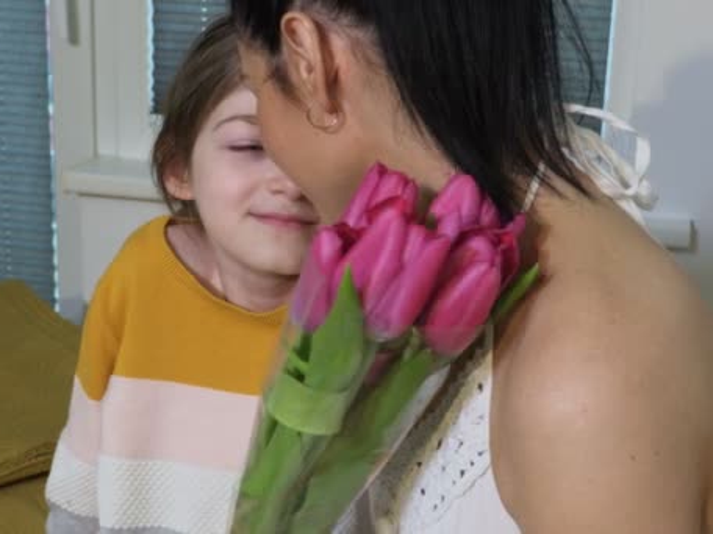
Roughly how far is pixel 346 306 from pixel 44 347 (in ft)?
4.26

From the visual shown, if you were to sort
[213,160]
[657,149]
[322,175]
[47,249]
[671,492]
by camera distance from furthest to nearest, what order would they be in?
[47,249] > [657,149] > [213,160] > [322,175] > [671,492]

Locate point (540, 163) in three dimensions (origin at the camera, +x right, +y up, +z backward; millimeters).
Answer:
(113, 64, -764)

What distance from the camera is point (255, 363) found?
3.85 ft

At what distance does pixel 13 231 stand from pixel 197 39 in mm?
1285

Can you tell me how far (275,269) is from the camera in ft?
3.59

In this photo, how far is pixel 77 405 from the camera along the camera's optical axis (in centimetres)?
122

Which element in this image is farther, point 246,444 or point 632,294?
point 246,444

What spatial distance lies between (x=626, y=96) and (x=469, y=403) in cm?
124

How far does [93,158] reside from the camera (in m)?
2.16

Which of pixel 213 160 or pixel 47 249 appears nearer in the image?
pixel 213 160

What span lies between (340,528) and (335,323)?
288 millimetres

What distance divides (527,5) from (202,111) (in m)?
0.47

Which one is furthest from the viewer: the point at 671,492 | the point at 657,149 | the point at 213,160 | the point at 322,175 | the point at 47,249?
the point at 47,249

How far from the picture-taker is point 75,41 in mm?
2110

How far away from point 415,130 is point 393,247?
12 centimetres

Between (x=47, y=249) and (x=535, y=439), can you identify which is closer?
(x=535, y=439)

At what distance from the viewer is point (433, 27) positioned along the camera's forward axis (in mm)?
706

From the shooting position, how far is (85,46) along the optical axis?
83.2 inches

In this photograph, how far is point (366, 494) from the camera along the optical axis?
90cm

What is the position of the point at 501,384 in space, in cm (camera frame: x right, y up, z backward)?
(9, -7, -73)

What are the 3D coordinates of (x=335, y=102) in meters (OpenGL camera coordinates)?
(-0.01, 0.10, -0.74)

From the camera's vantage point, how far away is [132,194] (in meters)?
2.05
